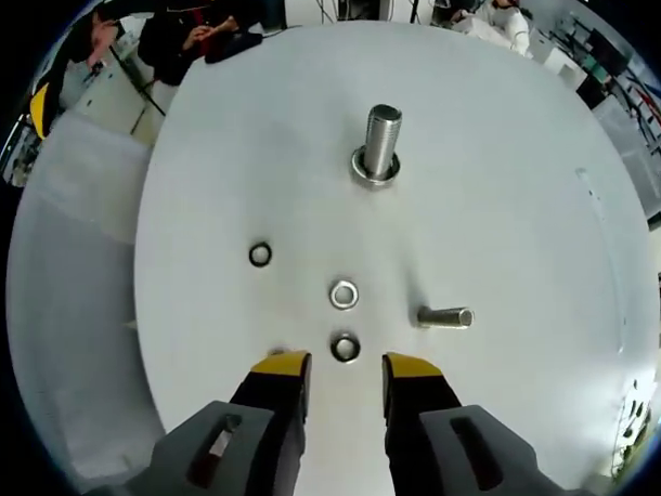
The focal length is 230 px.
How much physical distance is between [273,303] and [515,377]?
20.1 centimetres

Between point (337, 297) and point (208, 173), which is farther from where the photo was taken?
point (208, 173)

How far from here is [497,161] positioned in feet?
0.572

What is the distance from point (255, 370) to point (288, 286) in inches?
3.01

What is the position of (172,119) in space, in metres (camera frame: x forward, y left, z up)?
(0.225, 0.218, 0.179)

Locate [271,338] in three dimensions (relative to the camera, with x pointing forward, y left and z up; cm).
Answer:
(14.1, 4.0, -6.0)

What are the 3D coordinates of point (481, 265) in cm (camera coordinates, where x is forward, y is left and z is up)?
(14.7, -11.4, -1.3)

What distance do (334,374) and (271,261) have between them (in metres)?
0.087

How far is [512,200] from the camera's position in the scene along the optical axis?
0.530ft

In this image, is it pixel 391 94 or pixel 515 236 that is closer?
pixel 515 236

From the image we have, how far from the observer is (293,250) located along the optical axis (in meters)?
0.158

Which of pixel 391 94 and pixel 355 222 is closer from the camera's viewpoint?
pixel 355 222

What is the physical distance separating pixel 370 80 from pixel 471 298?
24.9 centimetres

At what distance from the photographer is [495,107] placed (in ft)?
0.664

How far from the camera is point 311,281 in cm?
15.1

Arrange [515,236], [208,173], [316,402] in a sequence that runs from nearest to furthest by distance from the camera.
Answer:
[316,402]
[515,236]
[208,173]

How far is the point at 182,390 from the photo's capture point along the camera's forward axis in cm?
13.0

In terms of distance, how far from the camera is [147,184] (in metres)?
0.192

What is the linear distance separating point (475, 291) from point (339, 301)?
3.91 inches

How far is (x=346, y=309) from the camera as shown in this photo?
14.4 centimetres

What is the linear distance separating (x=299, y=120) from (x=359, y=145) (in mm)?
66

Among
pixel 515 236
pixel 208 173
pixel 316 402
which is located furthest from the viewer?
pixel 208 173

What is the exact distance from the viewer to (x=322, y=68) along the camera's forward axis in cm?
22.6
